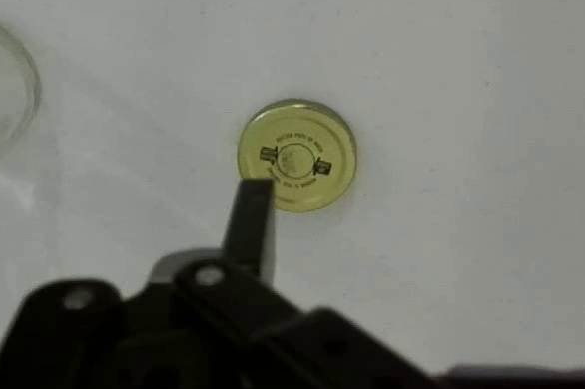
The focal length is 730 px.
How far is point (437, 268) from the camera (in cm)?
43.9
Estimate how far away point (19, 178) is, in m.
0.425
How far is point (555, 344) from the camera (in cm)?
45.8
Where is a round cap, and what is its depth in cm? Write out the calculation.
Location: (296, 148)
Endpoints: (255, 113), (343, 193)
Apparent size = √((343 − 255)² + (193 − 113)²) = 119 px
Real size ≈ 6.6 cm
Depth = focal length × real size / apparent size = 730 × 6.6 / 119 = 40.5 cm
